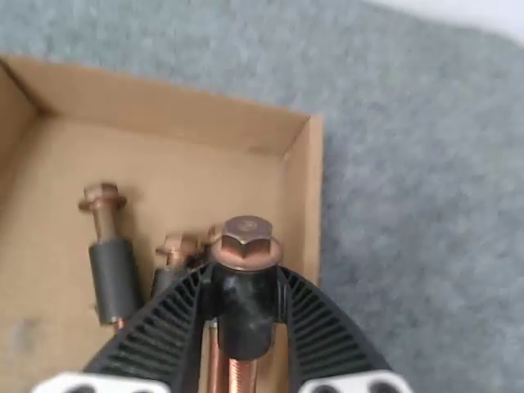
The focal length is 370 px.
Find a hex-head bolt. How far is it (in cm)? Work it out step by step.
Location: (102, 200)
Opposite edges: (92, 184), (117, 231)
Span in the image = √((117 - 92)² + (231 - 184)²) = 53 px
Physical span ≈ 2.4 cm
Distance = focal length × physical span / span in the image = 370 × 2.4 / 53 = 16.8 cm
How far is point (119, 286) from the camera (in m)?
0.148
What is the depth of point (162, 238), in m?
0.172
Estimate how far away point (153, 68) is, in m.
0.208
